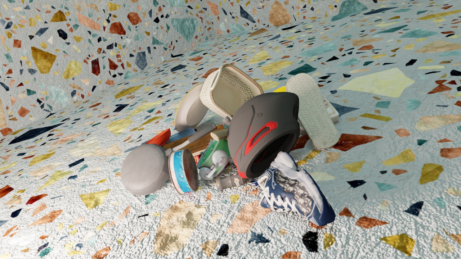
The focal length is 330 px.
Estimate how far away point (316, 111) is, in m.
0.999
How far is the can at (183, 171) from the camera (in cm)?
96.4
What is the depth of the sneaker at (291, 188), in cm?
77.4
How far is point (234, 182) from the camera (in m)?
0.912
